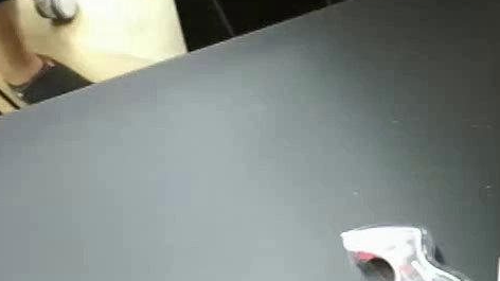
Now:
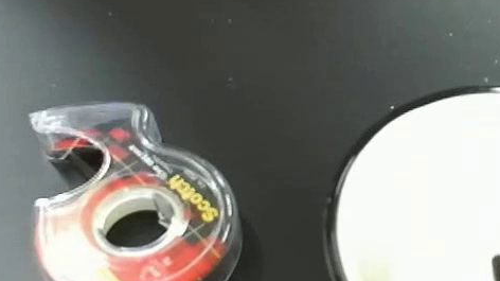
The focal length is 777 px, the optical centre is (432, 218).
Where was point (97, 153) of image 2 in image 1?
[390, 267]
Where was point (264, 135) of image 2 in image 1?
out of view
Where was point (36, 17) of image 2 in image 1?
[340, 126]
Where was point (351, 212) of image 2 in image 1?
out of view
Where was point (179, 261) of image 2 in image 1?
out of view
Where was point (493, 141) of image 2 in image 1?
out of view
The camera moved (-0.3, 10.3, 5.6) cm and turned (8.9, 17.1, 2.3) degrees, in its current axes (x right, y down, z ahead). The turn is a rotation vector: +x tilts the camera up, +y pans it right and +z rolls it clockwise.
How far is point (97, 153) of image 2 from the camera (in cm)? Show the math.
Same point in image 1: (390, 267)
Lens distortion: small
Without the rotation = (390, 267) rotated by (-8.9, -17.1, -2.3) degrees = (147, 405)
Parallax in y = 405 - 153 = 252 px
Pixels from centre = 405 - 218 = 187 px
Depth = (focal length × move down - pixels from centre × move ahead) / parallax = (777 × 10.3 - 187 × 5.6) / 252 = (8003.1 - 1047.2) / 252 = 6955.9 / 252 = 27.6 cm
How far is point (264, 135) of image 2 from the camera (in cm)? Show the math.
Same point in image 1: out of view, so can't triangulate
Depth by eye ≈ 30.7 cm
